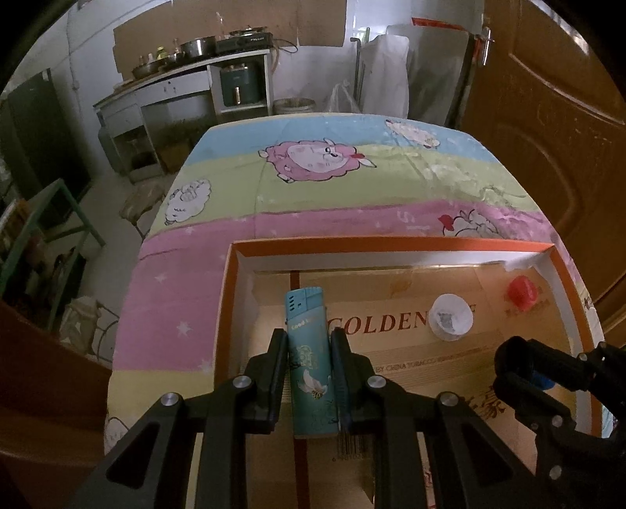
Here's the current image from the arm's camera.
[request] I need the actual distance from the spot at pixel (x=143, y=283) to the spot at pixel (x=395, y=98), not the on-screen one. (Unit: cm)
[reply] 131.1
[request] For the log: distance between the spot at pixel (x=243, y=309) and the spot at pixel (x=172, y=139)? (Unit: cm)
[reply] 181.5
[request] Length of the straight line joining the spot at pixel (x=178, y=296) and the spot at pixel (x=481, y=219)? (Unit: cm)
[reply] 29.5
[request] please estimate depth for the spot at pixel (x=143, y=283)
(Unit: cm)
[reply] 16.2
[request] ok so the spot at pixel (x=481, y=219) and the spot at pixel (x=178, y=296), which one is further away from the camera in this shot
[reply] spot at pixel (x=481, y=219)
